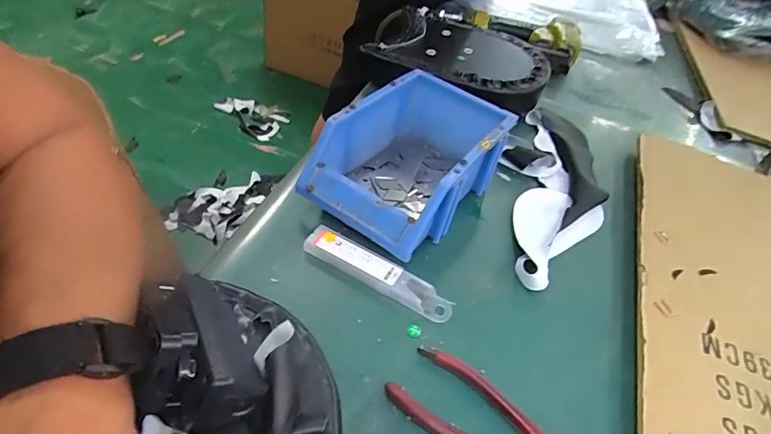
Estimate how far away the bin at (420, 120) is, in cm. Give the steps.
Opposite edges: (445, 81), (365, 237)
Real size ~ 16.0 cm
Apparent size = sqrt((445 - 365)**2 + (237 - 81)**2) = 175 px
Focal length ~ 460 px
Distance from the camera = focal length * real size / apparent size = 460 * 16.0 / 175 = 42.1 cm
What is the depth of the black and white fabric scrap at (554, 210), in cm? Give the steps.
Opposite edges: (525, 117), (548, 285)
Real size ~ 17.6 cm
Apparent size = sqrt((548 - 525)**2 + (285 - 117)**2) = 170 px
Distance from the camera = focal length * real size / apparent size = 460 * 17.6 / 170 = 47.6 cm
